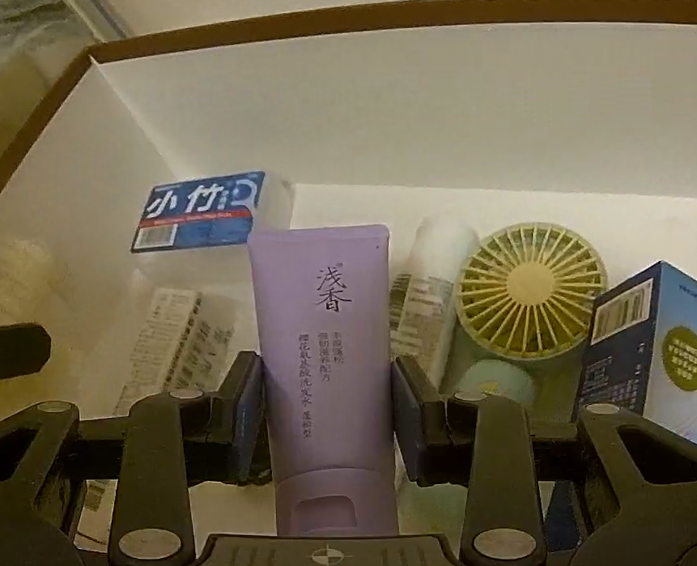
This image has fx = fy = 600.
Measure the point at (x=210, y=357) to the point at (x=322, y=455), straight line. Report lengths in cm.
16.7 centimetres.
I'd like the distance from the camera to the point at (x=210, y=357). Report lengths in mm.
283 millimetres.
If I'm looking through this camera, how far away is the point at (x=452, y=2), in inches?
8.5 inches.
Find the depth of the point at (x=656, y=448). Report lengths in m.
0.078 metres.
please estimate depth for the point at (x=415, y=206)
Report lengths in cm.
31.3 centimetres.
